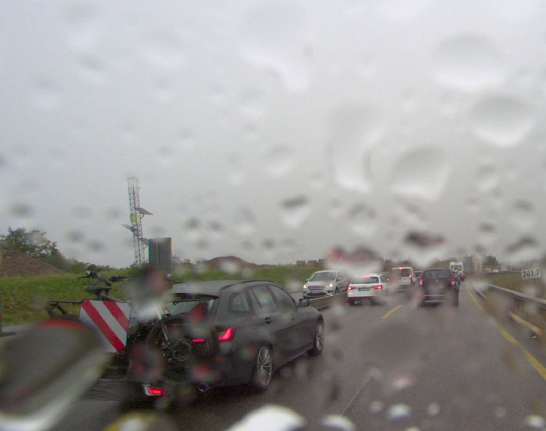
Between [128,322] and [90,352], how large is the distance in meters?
0.39

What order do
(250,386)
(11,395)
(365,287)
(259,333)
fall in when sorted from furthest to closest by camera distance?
(365,287), (259,333), (250,386), (11,395)

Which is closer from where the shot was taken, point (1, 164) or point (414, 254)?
point (1, 164)

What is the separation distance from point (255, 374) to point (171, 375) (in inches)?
32.6

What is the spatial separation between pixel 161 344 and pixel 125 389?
1.56ft

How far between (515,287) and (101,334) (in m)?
11.2

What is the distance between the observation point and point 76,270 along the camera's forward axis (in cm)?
547

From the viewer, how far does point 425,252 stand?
64.2 feet

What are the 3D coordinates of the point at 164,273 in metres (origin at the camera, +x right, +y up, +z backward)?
(-0.94, -0.56, -5.26)

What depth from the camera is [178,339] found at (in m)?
5.17

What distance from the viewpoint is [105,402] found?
16.5ft

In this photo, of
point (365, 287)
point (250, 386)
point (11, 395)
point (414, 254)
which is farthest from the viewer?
point (365, 287)

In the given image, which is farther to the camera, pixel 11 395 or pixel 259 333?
pixel 259 333

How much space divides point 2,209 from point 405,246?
16420 mm

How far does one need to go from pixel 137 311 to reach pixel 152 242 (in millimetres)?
668

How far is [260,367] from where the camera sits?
6448 mm

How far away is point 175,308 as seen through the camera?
529 centimetres

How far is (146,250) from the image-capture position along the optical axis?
209 inches

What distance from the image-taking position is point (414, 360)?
781 centimetres

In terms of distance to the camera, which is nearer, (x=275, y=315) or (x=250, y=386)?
(x=250, y=386)

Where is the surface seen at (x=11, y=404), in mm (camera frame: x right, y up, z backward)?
(-2103, -1622, -5003)

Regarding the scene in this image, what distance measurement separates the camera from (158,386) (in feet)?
16.5

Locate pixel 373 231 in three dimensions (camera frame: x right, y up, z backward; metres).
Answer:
(4.47, -0.66, -21.97)
